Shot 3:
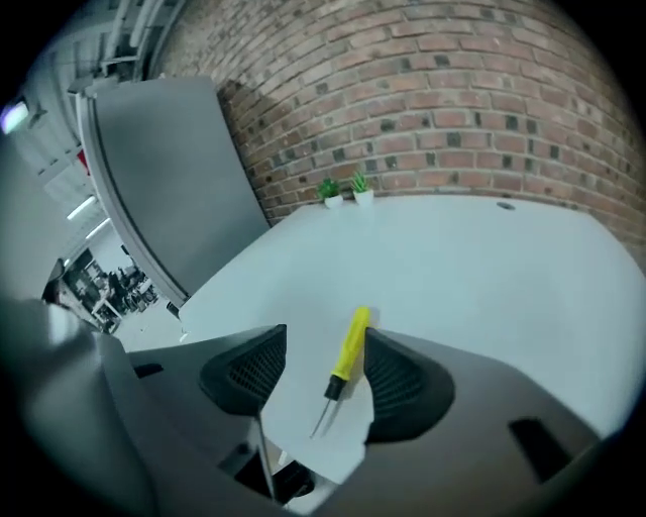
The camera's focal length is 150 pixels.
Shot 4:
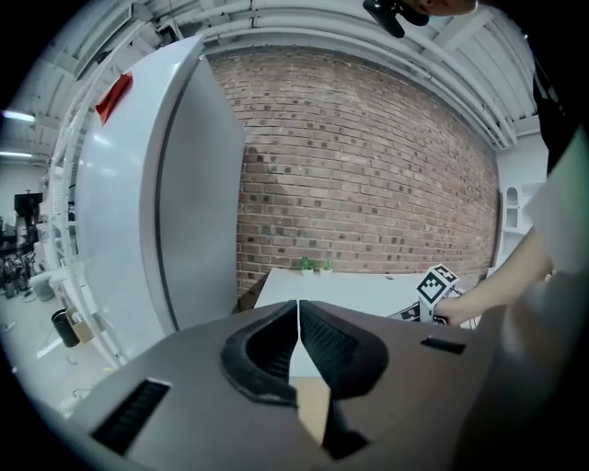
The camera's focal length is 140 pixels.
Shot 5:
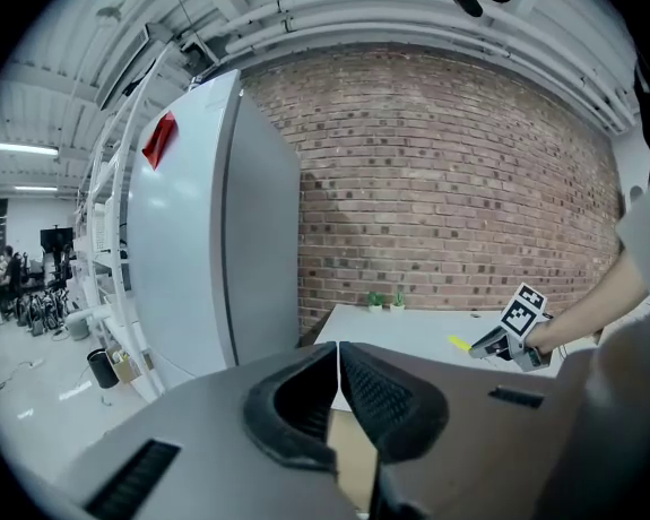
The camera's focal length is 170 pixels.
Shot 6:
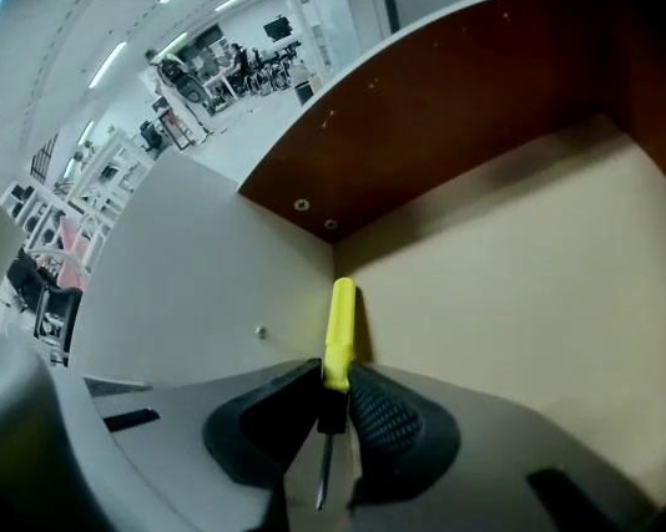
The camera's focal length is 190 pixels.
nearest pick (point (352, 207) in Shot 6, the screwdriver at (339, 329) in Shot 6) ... The screwdriver at (339, 329) in Shot 6
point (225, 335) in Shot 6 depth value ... 8.4 cm
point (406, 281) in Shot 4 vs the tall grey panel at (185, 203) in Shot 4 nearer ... The tall grey panel at (185, 203) in Shot 4
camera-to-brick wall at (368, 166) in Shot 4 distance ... 73.1 cm
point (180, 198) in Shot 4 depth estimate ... 27.5 cm
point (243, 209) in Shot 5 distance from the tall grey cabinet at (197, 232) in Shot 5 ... 14.2 cm
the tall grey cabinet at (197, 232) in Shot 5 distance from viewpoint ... 31.6 cm
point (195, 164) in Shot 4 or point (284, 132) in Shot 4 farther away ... Point (284, 132) in Shot 4
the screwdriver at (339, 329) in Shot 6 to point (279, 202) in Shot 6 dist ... 9.5 cm
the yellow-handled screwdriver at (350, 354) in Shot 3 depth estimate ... 13.0 cm
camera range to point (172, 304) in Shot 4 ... 24.9 cm
